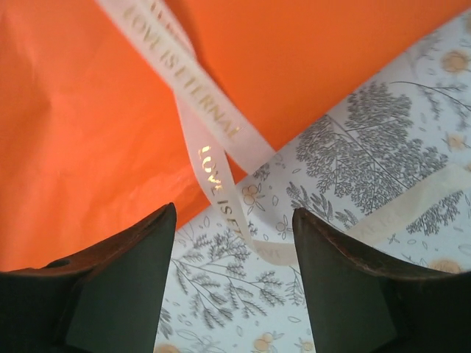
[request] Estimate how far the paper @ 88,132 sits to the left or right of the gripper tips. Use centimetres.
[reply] left by 10.8 cm
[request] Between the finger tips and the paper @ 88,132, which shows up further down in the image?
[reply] the finger tips
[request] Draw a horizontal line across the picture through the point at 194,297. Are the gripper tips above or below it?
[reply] above
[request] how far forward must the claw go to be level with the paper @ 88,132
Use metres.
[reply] roughly 0.078 m
